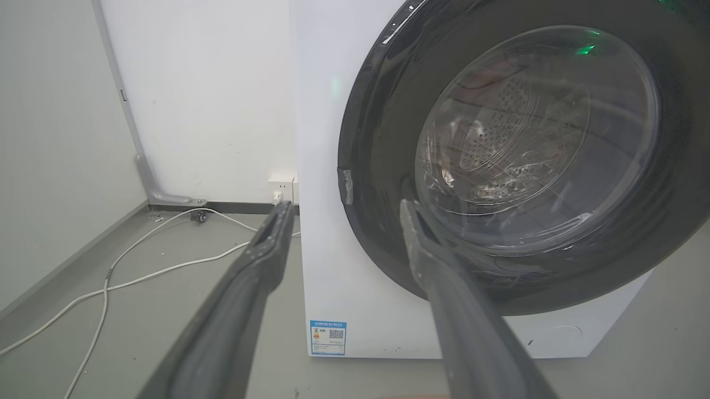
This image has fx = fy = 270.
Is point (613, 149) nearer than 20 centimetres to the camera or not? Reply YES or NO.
NO
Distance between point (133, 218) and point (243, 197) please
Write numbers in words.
forty-seven centimetres
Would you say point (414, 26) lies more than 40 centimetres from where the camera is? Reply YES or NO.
NO
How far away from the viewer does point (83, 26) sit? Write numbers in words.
seventy-two centimetres
